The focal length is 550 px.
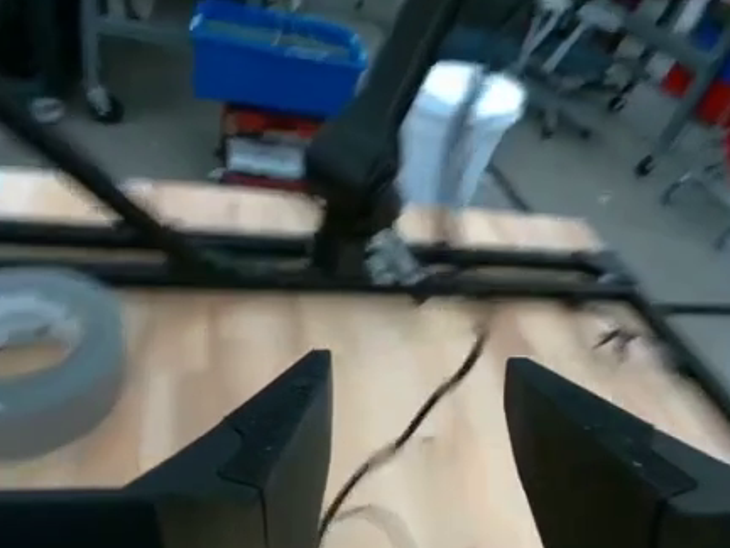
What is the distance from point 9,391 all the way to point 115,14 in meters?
2.342

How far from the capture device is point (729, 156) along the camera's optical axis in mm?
2821

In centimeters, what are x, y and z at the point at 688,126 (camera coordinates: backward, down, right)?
(-321.3, -87.7, 192.1)

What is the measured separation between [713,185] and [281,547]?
3.453 metres

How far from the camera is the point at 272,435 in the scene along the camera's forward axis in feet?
0.229

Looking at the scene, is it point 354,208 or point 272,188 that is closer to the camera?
point 354,208

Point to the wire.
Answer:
[423, 406]

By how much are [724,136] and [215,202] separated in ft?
10.291

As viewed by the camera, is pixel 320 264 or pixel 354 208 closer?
pixel 354 208

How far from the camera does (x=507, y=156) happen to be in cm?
297.8

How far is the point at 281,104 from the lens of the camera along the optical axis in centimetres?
185.4

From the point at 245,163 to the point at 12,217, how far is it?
5.097 feet

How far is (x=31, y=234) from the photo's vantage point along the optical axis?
1.604 ft

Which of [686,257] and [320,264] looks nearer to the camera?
[320,264]

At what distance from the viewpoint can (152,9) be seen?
2.473 metres

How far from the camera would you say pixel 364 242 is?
1.734 ft

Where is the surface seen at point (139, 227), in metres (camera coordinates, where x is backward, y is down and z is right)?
(-0.455, -0.038, -0.187)

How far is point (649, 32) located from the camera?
10.507 ft
